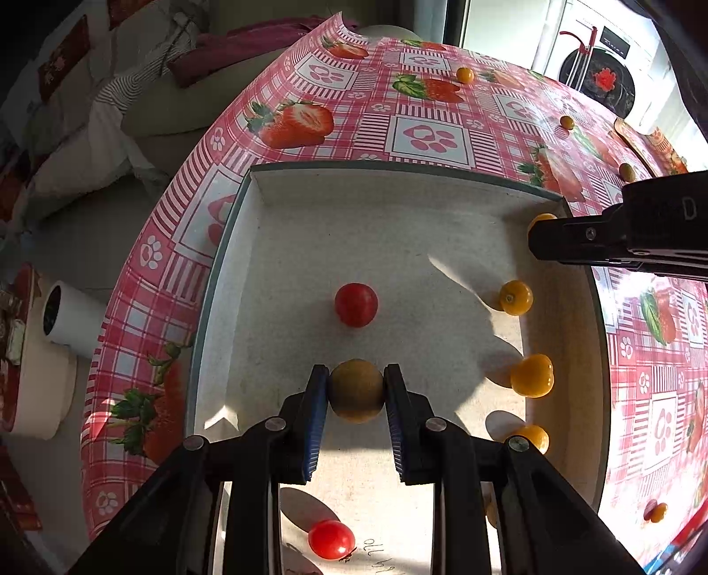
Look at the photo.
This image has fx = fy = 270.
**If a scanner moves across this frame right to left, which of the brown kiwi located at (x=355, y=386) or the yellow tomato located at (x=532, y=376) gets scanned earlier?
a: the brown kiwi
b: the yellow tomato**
b: the yellow tomato

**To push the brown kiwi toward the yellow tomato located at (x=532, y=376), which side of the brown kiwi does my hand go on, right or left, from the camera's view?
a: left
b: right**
a: left

